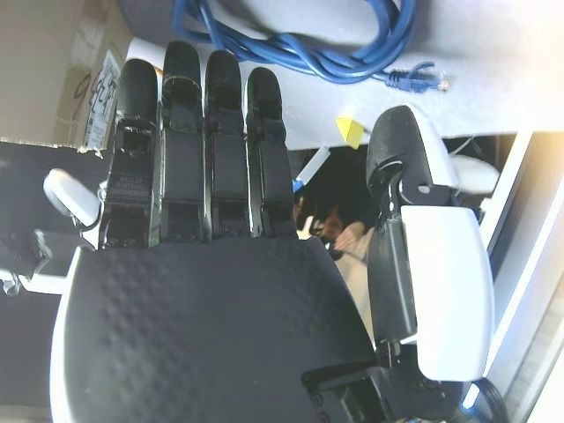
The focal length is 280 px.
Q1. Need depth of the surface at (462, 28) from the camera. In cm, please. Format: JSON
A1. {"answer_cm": 14.0}

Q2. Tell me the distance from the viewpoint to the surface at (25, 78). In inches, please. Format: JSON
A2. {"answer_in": 5.4}

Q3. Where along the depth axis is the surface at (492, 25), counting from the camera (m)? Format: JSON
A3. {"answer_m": 0.131}

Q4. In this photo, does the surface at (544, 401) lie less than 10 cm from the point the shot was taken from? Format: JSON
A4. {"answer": false}

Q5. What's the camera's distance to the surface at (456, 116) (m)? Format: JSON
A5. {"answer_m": 0.246}

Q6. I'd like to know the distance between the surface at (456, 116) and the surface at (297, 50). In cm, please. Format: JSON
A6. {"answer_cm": 15.8}

